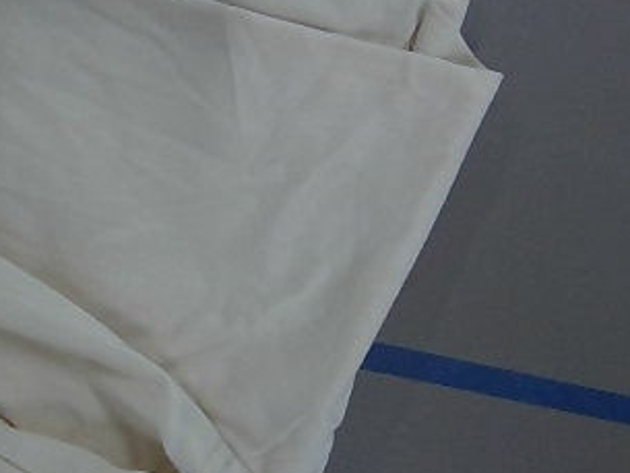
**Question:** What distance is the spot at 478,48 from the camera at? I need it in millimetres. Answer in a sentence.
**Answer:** Along the camera's viewing axis, the spot at 478,48 is 323 mm out.

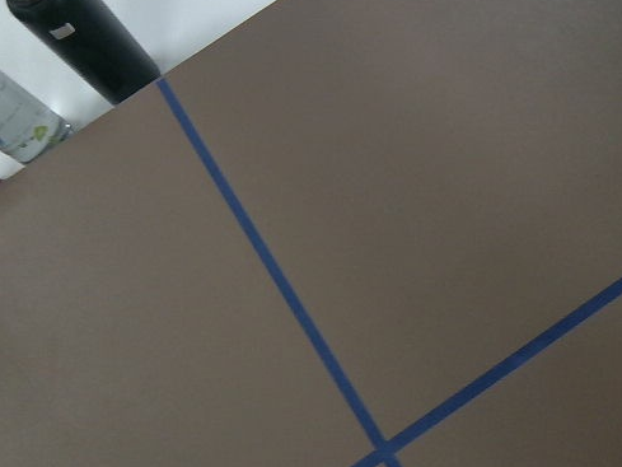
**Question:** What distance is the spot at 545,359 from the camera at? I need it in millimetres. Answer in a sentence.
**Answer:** Along the camera's viewing axis, the spot at 545,359 is 440 mm out.

